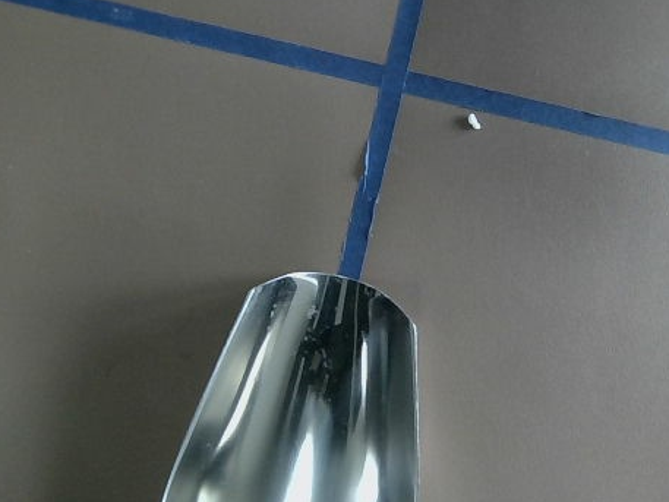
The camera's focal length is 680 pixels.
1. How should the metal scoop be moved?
Keep it low and level, sliding gently.
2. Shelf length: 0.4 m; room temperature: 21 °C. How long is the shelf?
0.4 m
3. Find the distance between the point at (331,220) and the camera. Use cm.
29.8 centimetres
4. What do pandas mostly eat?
Giant pandas mostly eat bamboo.
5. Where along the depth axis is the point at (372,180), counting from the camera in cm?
29.8 centimetres
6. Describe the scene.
A shiny metal scoop reaches in from the bottom over a flat brownish-grey surface. Blue strips cross on the surface near the top, and a tiny white piece lies near where they meet.
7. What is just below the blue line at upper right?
It is a tiny white piece that looks like a grain or pellet.
